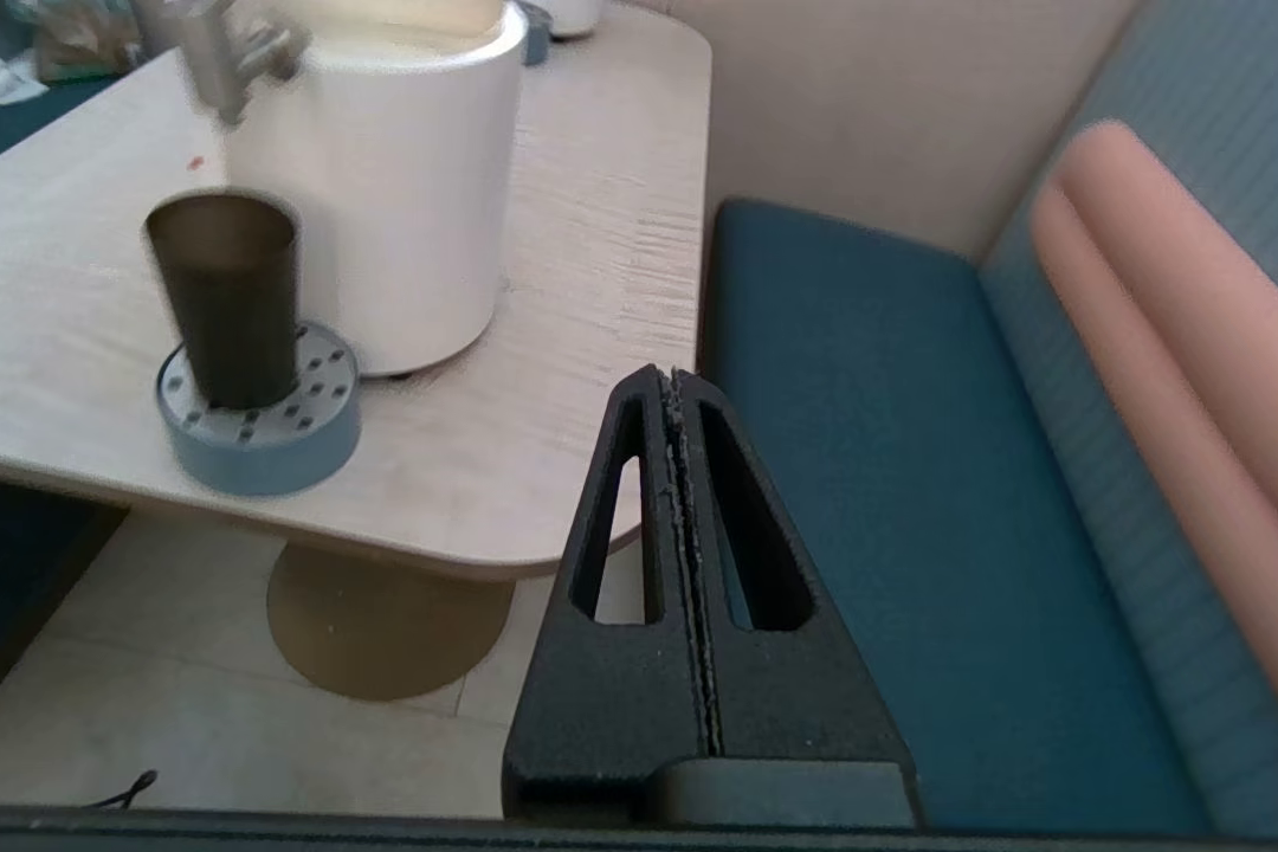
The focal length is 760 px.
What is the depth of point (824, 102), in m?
1.43
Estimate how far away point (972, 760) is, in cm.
74.6
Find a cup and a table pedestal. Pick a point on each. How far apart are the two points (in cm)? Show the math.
Cup: pixel (220, 232), depth ≈ 42.8 cm
Table pedestal: pixel (383, 628), depth ≈ 122.6 cm
Difference across the image ≈ 44.9 cm
Depth difference = 122.6 - 42.8 = 79.8 cm
Straight-line distance = sqrt(difference across the image^2 + depth difference^2) = sqrt(44.9^2 + 79.8^2) = 91.6 cm
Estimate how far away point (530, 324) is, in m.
0.65
